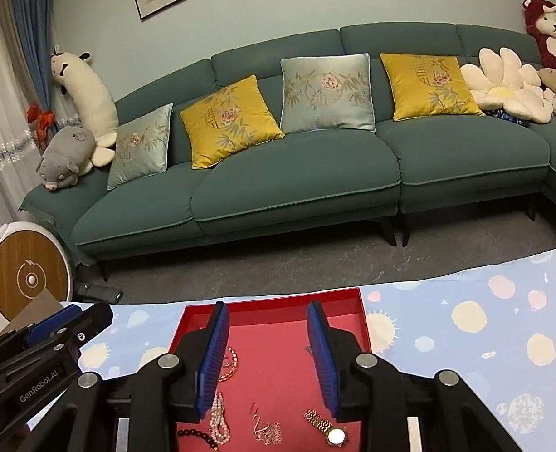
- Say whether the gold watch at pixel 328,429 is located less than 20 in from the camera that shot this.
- Yes
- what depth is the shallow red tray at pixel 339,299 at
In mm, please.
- About 338 mm from the camera.
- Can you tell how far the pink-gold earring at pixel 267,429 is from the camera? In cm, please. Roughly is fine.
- That's 24 cm.
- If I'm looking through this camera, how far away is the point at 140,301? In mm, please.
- Its depth is about 1104 mm.
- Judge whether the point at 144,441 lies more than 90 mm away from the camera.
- No
